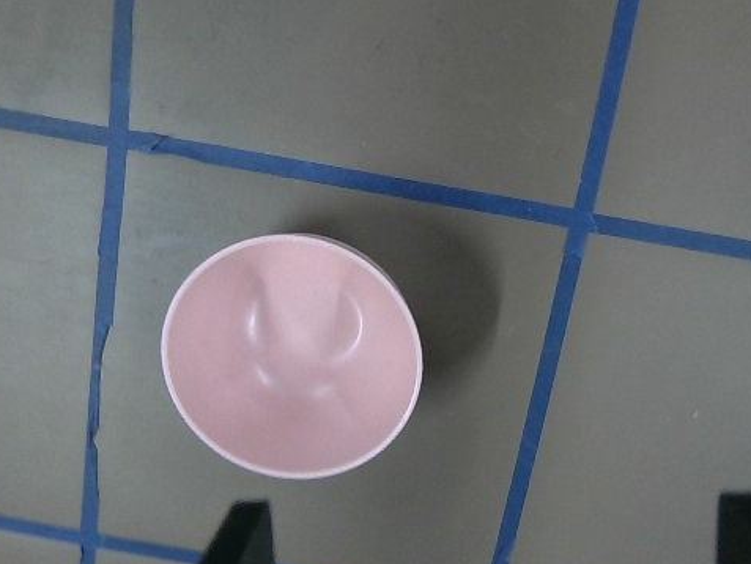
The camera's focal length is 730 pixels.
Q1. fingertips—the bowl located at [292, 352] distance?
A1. ~242 millimetres

